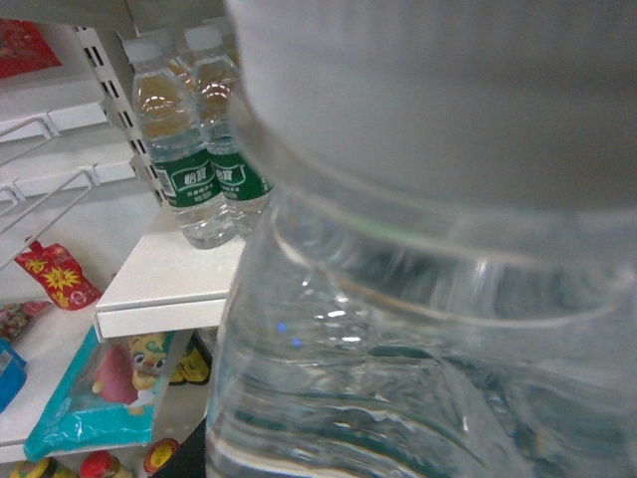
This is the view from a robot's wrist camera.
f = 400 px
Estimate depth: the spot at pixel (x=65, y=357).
73.5 cm
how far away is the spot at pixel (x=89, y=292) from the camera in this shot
83.7 cm
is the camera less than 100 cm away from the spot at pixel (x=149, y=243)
yes
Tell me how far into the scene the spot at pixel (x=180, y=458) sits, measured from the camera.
9.2 cm
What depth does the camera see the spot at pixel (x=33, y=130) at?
63.9 cm
